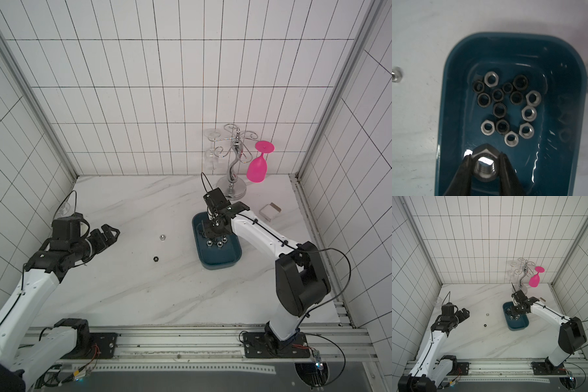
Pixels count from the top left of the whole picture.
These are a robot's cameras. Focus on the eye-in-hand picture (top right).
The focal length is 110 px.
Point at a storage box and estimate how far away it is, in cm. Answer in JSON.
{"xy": [451, 68], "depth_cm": 14.3}
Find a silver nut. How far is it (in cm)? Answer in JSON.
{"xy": [484, 168], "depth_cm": 9.6}
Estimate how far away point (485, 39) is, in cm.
13.0
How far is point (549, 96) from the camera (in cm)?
17.7
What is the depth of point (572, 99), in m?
0.131
